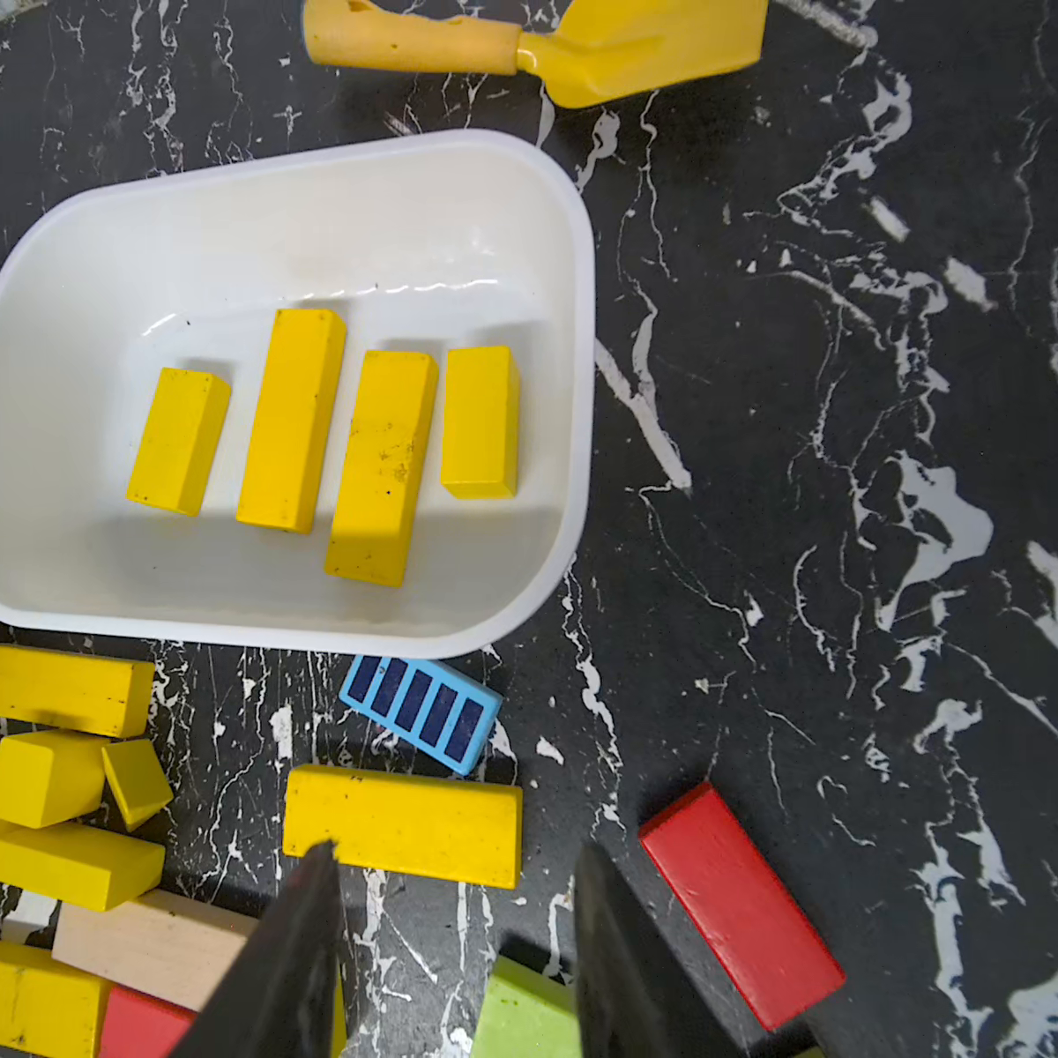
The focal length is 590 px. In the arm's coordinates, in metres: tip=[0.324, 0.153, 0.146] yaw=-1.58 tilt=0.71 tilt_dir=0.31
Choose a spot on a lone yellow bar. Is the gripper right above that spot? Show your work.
Lone yellow bar: pixel (402, 824)
Going straight down, the gripper lands at: (553, 758)
Error right in the image: about -0.054 m
Error up in the image: about -0.021 m
Image right, in the arm's axes = (cos(yaw), sin(yaw)) = (cos(-1.58), sin(-1.58)) = (-0.009, -1.000)
Image up, in the arm's axes = (-sin(yaw), cos(yaw)) = (1.000, -0.009)
Move = error right * image right + error up * image up = -0.054 * (-0.009, -1.000) + (-0.021) * (1.000, -0.009) = (-0.021, 0.054) m
New position = tip + move = (0.324, 0.153) + (-0.021, 0.054) = (0.303, 0.207) m
Length of the move = sqrt((-0.021)^2 + 0.054^2) = 0.058 m
Lined up (within 0.02 m)? 0.058 >= 0.02, so no
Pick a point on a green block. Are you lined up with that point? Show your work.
Green block: pixel (521, 1011)
Going straight down, the gripper lands at: (553, 758)
Error right in the image: about -0.010 m
Error up in the image: about -0.073 m
Image right, in the arm's axes = (cos(yaw), sin(yaw)) = (cos(-1.58), sin(-1.58)) = (-0.009, -1.000)
Image up, in the arm's axes = (-sin(yaw), cos(yaw)) = (1.000, -0.009)
Move = error right * image right + error up * image up = -0.010 * (-0.009, -1.000) + (-0.073) * (1.000, -0.009) = (-0.073, 0.011) m
New position = tip + move = (0.324, 0.153) + (-0.073, 0.011) = (0.251, 0.164) m
Length of the move = sqrt((-0.073)^2 + 0.011^2) = 0.074 m
Lined up (within 0.02 m)? 0.074 >= 0.02, so no
